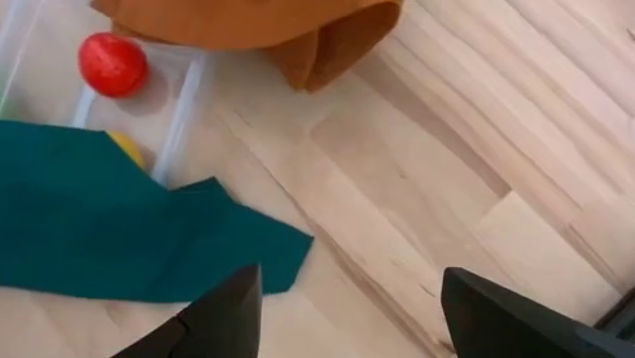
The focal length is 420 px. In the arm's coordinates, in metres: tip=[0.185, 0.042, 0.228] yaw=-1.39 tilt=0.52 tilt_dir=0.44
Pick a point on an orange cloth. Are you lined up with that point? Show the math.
Orange cloth: at (314, 18)
Spot straight below the gripper: (368, 278)
Gap right in the picture ~ -0.024 m
Gap up in the picture ~ 0.142 m
Picture right, in the arm's axes = (cos(yaw), sin(yaw)) = (cos(-1.39), sin(-1.39)) = (0.180, -0.984)
Picture up, in the arm's axes = (-sin(yaw), cos(yaw)) = (0.984, 0.180)
Move = gap right * picture right + gap up * picture up = -0.024 * (0.180, -0.984) + 0.142 * (0.984, 0.180) = (0.135, 0.049) m
New position = tip + move = (0.185, 0.042) + (0.135, 0.049) = (0.320, 0.091) m
Distance to move = sqrt(0.135**2 + 0.049**2) = 0.144 m
Lined up (within 0.02 m)? 0.144 >= 0.02, so no
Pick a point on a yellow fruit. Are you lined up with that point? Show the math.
Yellow fruit: at (126, 143)
Spot straight below the gripper: (368, 278)
Gap right in the picture ~ -0.195 m
Gap up in the picture ~ 0.110 m
Picture right, in the arm's axes = (cos(yaw), sin(yaw)) = (cos(-1.39), sin(-1.39)) = (0.180, -0.984)
Picture up, in the arm's axes = (-sin(yaw), cos(yaw)) = (0.984, 0.180)
Move = gap right * picture right + gap up * picture up = -0.195 * (0.180, -0.984) + 0.110 * (0.984, 0.180) = (0.073, 0.212) m
New position = tip + move = (0.185, 0.042) + (0.073, 0.212) = (0.258, 0.254) m
Distance to move = sqrt(0.073**2 + 0.212**2) = 0.224 m
Lined up (within 0.02 m)? 0.224 >= 0.02, so no
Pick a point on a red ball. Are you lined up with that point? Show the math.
Red ball: at (112, 57)
Spot straight below the gripper: (368, 278)
Gap right in the picture ~ -0.209 m
Gap up in the picture ~ 0.184 m
Picture right, in the arm's axes = (cos(yaw), sin(yaw)) = (cos(-1.39), sin(-1.39)) = (0.180, -0.984)
Picture up, in the arm's axes = (-sin(yaw), cos(yaw)) = (0.984, 0.180)
Move = gap right * picture right + gap up * picture up = -0.209 * (0.180, -0.984) + 0.184 * (0.984, 0.180) = (0.143, 0.239) m
New position = tip + move = (0.185, 0.042) + (0.143, 0.239) = (0.328, 0.281) m
Distance to move = sqrt(0.143**2 + 0.239**2) = 0.279 m
Lined up (within 0.02 m)? 0.279 >= 0.02, so no
